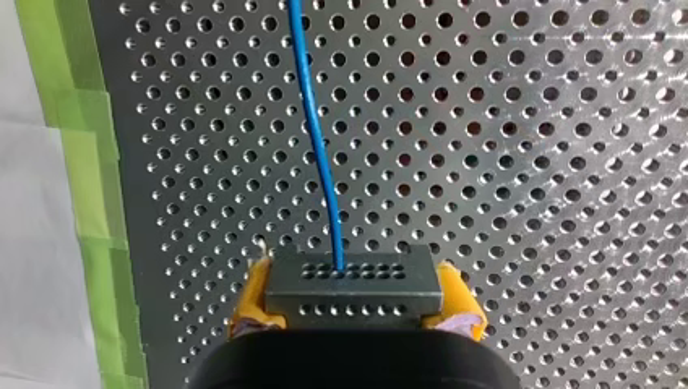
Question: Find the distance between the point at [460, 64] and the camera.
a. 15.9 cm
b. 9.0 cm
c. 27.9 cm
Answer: c. 27.9 cm

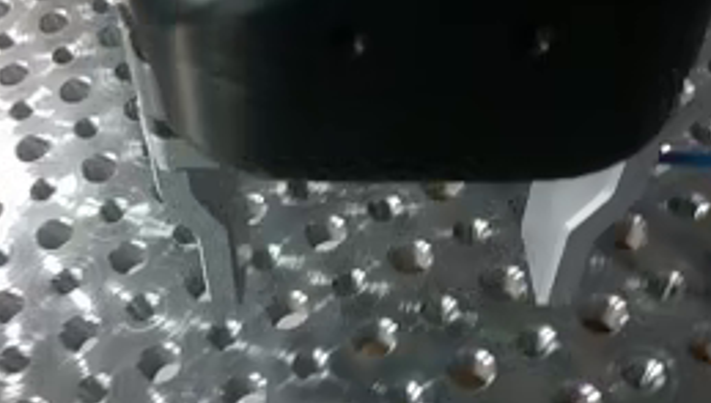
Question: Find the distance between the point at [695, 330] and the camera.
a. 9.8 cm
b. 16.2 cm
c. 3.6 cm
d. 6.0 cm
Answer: b. 16.2 cm

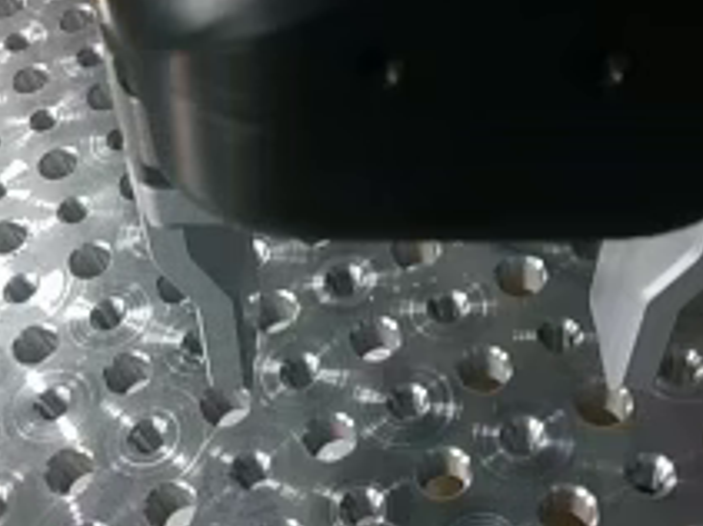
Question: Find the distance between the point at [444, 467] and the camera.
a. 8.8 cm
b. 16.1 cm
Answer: b. 16.1 cm

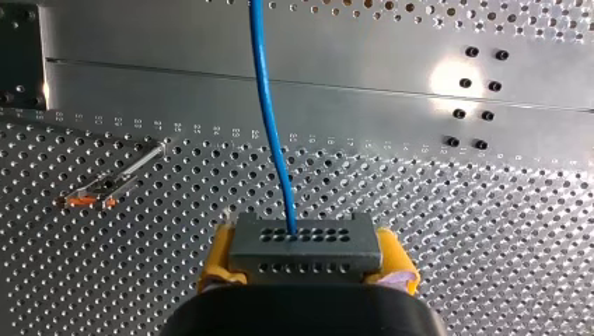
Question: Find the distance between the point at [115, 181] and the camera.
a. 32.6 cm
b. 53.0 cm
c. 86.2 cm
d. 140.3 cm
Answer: a. 32.6 cm

